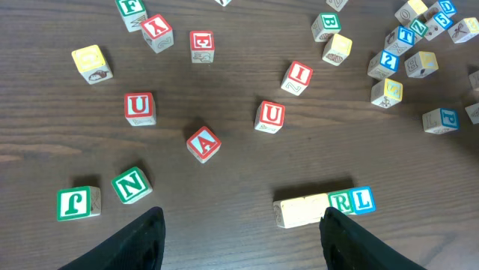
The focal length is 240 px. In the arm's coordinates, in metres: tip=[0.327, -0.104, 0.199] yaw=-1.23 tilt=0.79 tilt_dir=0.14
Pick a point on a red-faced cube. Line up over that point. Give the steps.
Red-faced cube: at (140, 109)
Going straight down, the gripper lands at: (204, 216)
Gap right in the picture ≈ -0.082 m
Gap up in the picture ≈ 0.116 m
Picture right, in the arm's axes = (cos(yaw), sin(yaw)) = (cos(-1.23), sin(-1.23)) = (0.334, -0.942)
Picture up, in the arm's axes = (-sin(yaw), cos(yaw)) = (0.942, 0.334)
Move = gap right · picture right + gap up · picture up = -0.082 · (0.334, -0.942) + 0.116 · (0.942, 0.334) = (0.082, 0.116) m
Target = tip + move = (0.327, -0.104) + (0.082, 0.116) = (0.409, 0.012) m
Distance to move = √(0.082² + 0.116²) = 0.142 m
Lined up already (within 0.02 m)? 0.142 ≥ 0.02, so no
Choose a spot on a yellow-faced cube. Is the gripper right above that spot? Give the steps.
Yellow-faced cube: at (338, 47)
Going straight down, the gripper lands at: (204, 216)
Gap right in the picture ≈ 0.181 m
Gap up in the picture ≈ 0.237 m
Picture right, in the arm's axes = (cos(yaw), sin(yaw)) = (cos(-1.23), sin(-1.23)) = (0.334, -0.942)
Picture up, in the arm's axes = (-sin(yaw), cos(yaw)) = (0.942, 0.334)
Move = gap right · picture right + gap up · picture up = 0.181 · (0.334, -0.942) + 0.237 · (0.942, 0.334) = (0.284, -0.091) m
Target = tip + move = (0.327, -0.104) + (0.284, -0.091) = (0.611, -0.195) m
Distance to move = √(0.284² + (-0.091)²) = 0.298 m
Lined up (within 0.02 m)? 0.298 ≥ 0.02, so no
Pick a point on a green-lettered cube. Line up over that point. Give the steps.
Green-lettered cube: at (78, 199)
Going straight down, the gripper lands at: (204, 216)
Gap right in the picture ≈ -0.128 m
Gap up in the picture ≈ 0.014 m
Picture right, in the arm's axes = (cos(yaw), sin(yaw)) = (cos(-1.23), sin(-1.23)) = (0.334, -0.942)
Picture up, in the arm's axes = (-sin(yaw), cos(yaw)) = (0.942, 0.334)
Move = gap right · picture right + gap up · picture up = -0.128 · (0.334, -0.942) + 0.014 · (0.942, 0.334) = (-0.030, 0.125) m
Target = tip + move = (0.327, -0.104) + (-0.030, 0.125) = (0.297, 0.021) m
Distance to move = √((-0.030)² + 0.125²) = 0.129 m
Lined up already (within 0.02 m)? 0.129 ≥ 0.02, so no
